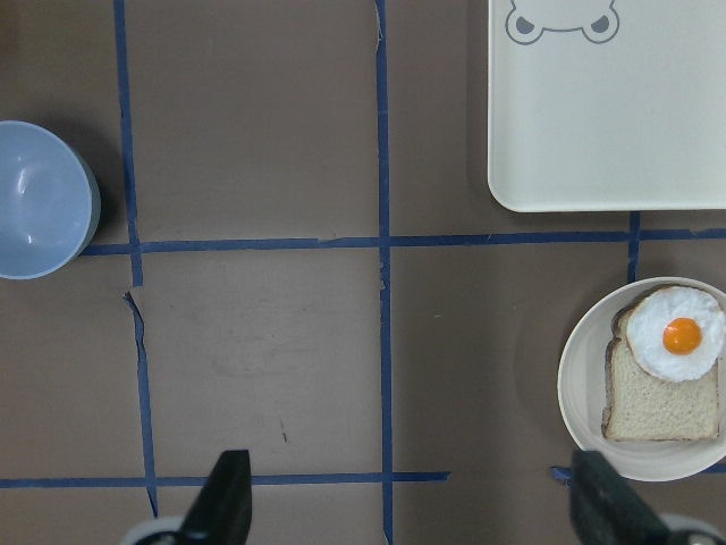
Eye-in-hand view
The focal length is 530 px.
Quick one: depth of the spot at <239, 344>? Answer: 51.6 cm
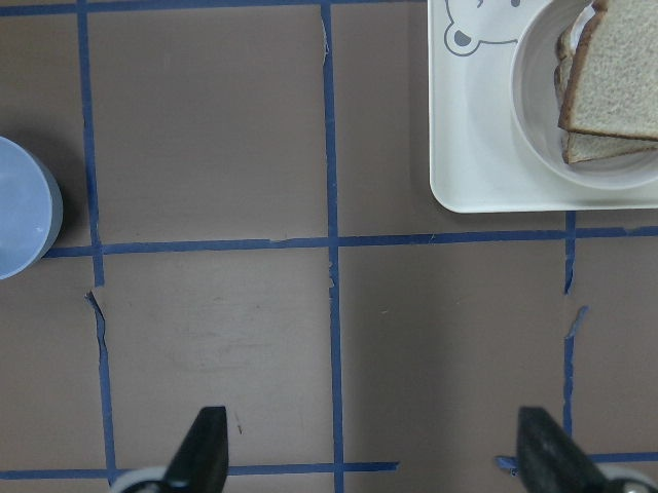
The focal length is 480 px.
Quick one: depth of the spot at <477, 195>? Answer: 47.7 cm
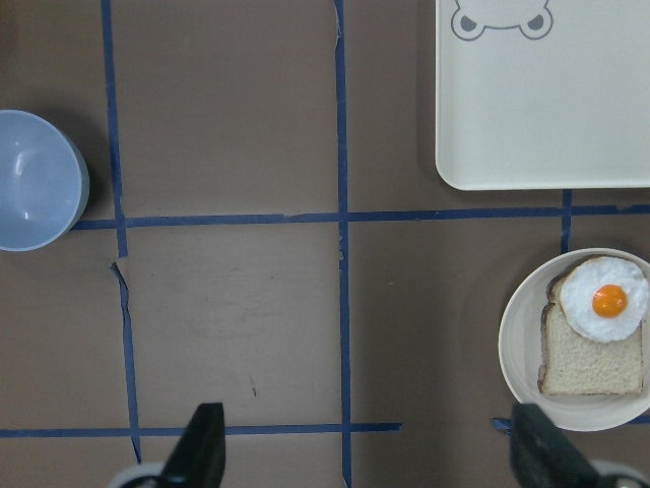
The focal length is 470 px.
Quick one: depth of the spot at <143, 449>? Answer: 53.5 cm
